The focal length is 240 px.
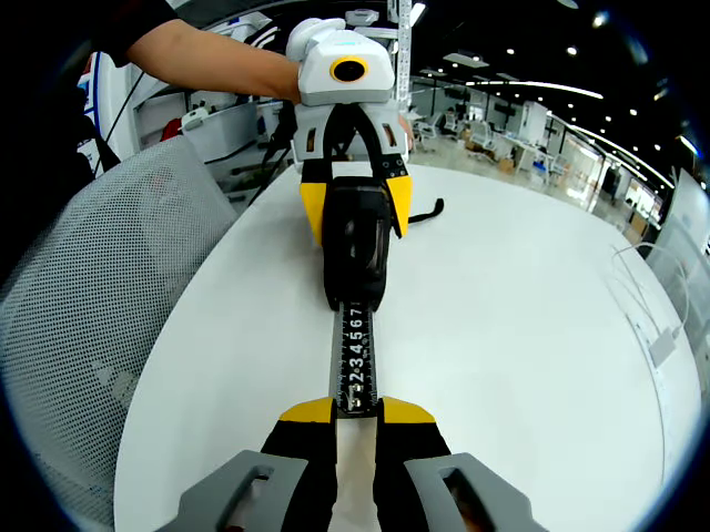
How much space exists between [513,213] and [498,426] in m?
0.371

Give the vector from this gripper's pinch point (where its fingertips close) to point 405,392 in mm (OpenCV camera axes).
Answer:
(26, 9, 10)

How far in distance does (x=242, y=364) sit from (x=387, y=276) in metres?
0.142

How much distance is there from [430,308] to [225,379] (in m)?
0.166

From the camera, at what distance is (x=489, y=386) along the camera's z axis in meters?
0.135

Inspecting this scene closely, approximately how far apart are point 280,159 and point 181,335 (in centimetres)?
90.4

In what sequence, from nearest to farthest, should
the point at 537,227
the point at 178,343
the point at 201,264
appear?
the point at 178,343
the point at 201,264
the point at 537,227

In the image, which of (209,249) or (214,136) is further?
(214,136)

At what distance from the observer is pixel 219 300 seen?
18.4cm

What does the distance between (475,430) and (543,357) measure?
0.312 ft

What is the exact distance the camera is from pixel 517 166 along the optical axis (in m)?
3.020

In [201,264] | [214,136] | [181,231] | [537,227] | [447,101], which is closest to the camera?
[181,231]

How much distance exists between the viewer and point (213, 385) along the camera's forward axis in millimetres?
129

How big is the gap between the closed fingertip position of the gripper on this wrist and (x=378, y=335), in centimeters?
4.8

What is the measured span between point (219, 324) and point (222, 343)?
20mm

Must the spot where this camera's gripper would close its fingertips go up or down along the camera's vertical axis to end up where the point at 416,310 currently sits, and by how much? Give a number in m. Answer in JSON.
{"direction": "up", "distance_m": 0.038}

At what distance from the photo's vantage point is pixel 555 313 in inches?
7.17

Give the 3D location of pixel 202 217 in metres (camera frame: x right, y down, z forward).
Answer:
(-0.199, -0.081, 0.245)

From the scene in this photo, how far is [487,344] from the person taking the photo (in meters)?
0.161

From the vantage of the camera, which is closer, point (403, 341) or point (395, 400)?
point (395, 400)

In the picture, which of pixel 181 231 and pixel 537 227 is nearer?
pixel 181 231

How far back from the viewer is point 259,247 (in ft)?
0.790

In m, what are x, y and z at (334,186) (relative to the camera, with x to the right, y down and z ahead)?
(-0.017, -0.067, 0.156)

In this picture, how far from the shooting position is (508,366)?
145mm

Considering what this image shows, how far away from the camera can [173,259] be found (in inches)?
8.00

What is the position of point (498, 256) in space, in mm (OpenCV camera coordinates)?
(168, -29, 245)

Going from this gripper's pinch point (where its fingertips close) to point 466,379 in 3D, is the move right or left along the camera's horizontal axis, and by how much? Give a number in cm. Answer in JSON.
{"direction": "right", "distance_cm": 7.1}
